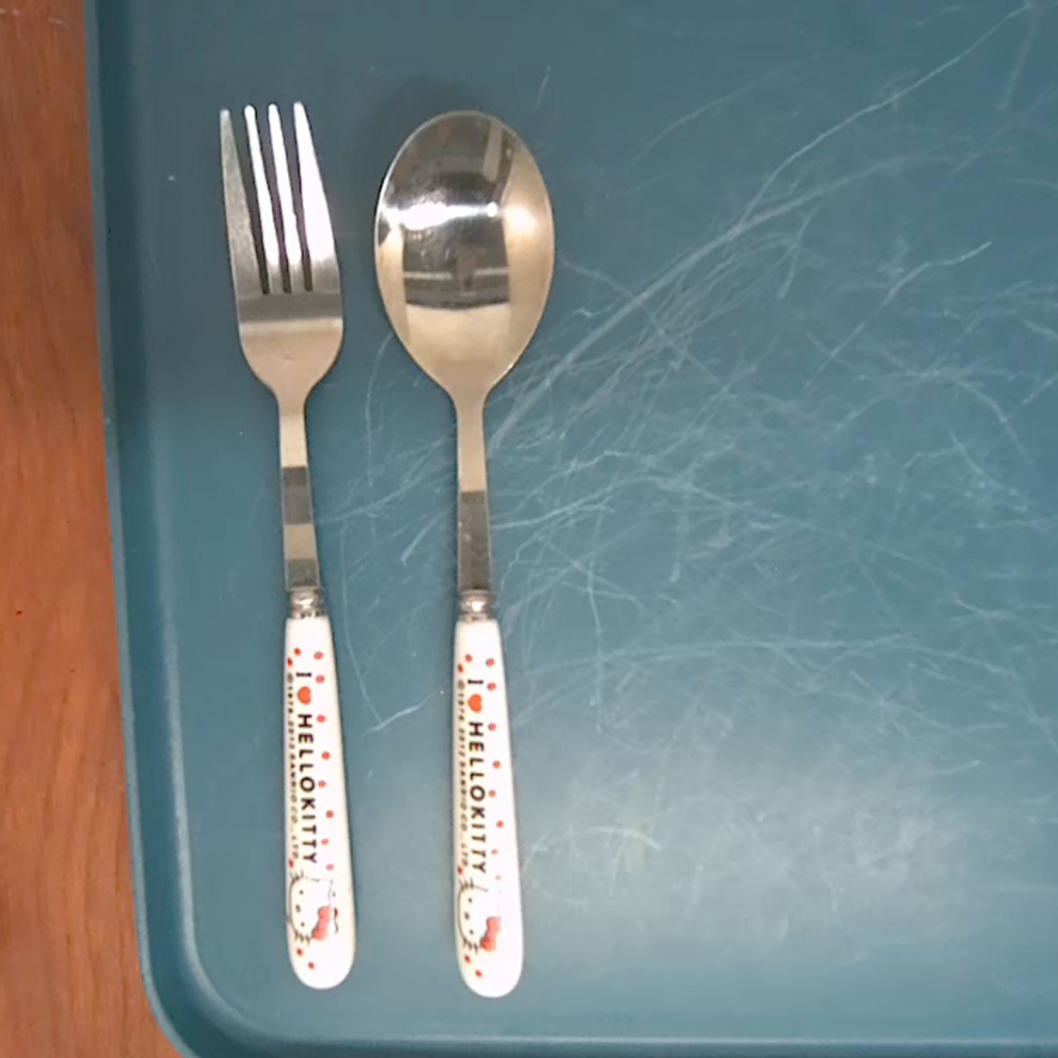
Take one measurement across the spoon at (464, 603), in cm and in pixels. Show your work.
True size: about 17.4 cm
Endpoints: (464, 111), (464, 978)
Apparent size = 978 - 111 = 867 px
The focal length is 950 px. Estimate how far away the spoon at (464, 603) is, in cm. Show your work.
Depth = focal length * true size / apparent size = 950 * 17.4 / 867 = 19.1 cm
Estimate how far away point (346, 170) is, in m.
0.203
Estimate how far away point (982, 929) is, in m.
0.220
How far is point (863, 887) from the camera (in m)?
0.220
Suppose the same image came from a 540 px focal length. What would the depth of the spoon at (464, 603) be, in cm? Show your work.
Depth = focal length * true size / apparent size = 540 * 17.4 / 867 = 10.8 cm
